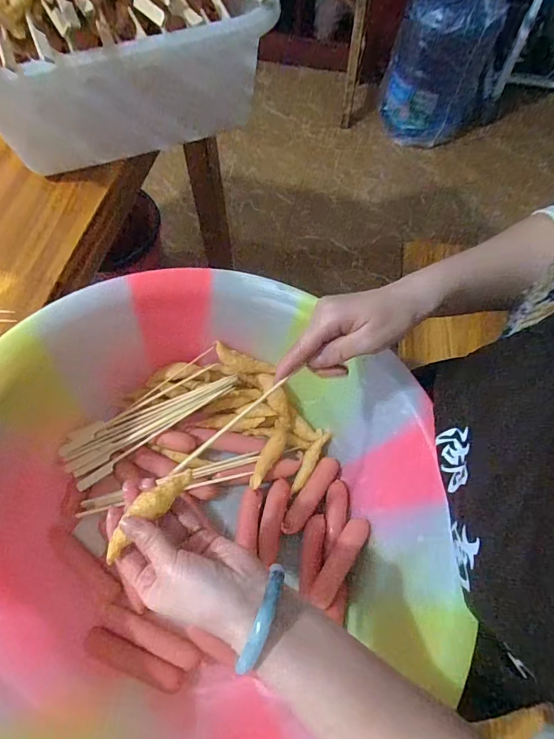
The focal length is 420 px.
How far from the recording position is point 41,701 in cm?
31.6

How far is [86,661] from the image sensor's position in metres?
0.366

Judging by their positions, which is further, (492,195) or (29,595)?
(492,195)

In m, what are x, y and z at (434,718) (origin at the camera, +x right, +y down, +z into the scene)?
(0.095, 0.213, 0.254)

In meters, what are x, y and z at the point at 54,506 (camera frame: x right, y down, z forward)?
(-0.234, 0.144, 0.421)

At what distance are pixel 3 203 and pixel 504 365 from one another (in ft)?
1.595

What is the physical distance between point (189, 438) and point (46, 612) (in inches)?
8.33

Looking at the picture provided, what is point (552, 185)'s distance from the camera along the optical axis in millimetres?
1310

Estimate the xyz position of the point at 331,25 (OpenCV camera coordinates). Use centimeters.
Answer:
(16.5, -107.7, 135.5)

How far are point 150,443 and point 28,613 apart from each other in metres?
0.190

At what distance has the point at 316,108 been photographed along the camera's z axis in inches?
59.54

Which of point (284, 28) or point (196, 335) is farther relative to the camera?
point (284, 28)

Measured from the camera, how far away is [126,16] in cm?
39.4

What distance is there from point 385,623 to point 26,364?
1.342ft

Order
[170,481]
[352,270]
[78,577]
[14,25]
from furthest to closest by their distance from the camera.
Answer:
[352,270] > [78,577] > [14,25] > [170,481]

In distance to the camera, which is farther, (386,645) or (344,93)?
(344,93)

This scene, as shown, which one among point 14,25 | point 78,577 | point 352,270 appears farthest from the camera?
point 352,270

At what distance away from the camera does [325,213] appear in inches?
50.48

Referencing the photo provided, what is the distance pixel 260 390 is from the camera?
0.508 metres

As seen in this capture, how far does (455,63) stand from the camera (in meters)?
1.241

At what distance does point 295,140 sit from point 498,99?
0.683 metres

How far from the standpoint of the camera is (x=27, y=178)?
1.423 feet

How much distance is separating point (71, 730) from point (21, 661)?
68 millimetres
